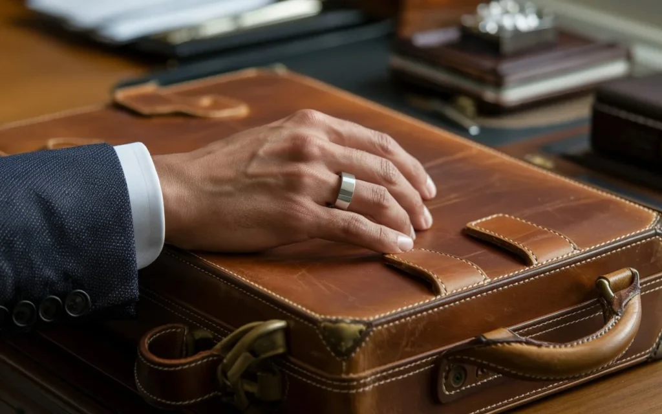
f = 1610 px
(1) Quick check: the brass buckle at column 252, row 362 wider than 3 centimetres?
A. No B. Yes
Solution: B
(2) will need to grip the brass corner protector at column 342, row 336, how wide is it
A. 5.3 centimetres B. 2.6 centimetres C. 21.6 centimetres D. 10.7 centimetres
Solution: B
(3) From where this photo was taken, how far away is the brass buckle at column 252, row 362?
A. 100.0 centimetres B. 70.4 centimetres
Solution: A
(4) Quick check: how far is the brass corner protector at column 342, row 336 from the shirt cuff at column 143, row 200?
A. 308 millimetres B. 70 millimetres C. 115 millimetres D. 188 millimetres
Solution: D
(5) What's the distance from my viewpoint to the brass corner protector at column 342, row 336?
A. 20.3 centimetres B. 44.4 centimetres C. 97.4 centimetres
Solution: C
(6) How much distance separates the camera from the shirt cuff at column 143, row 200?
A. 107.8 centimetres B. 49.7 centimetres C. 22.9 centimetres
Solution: A
